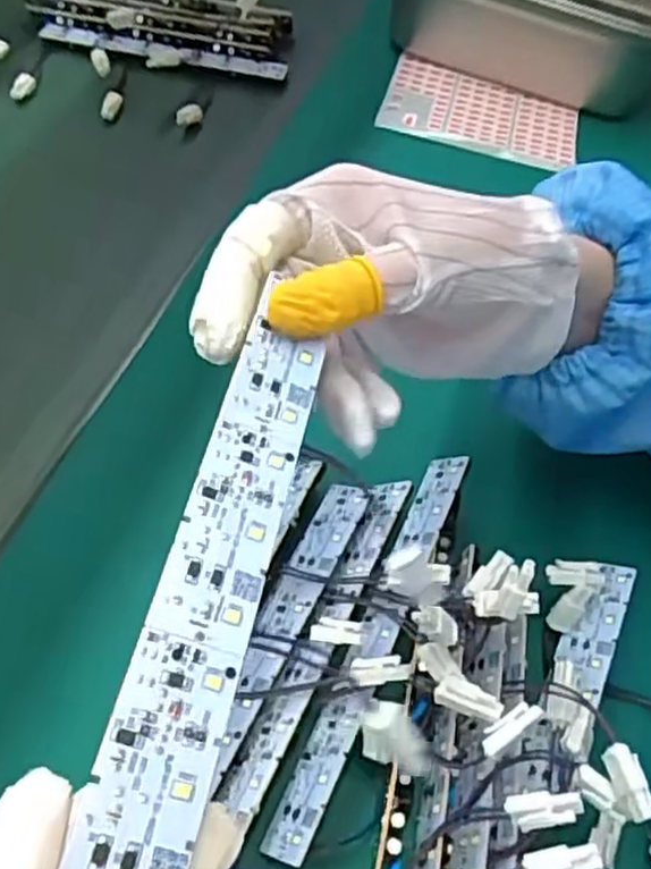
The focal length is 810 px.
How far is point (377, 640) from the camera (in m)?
0.35
